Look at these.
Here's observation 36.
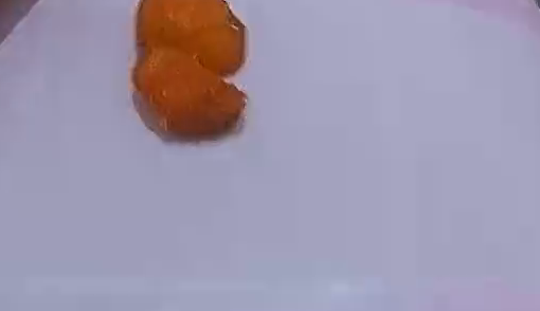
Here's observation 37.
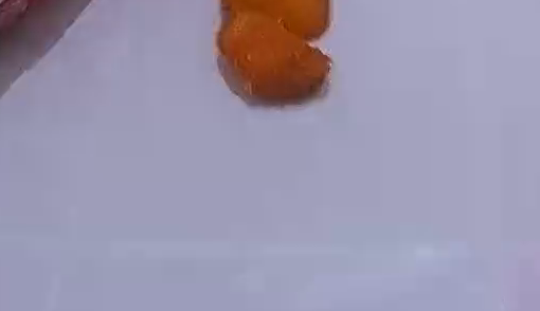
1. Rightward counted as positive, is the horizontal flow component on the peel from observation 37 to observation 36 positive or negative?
Negative
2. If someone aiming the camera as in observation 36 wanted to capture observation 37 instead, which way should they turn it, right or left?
Left
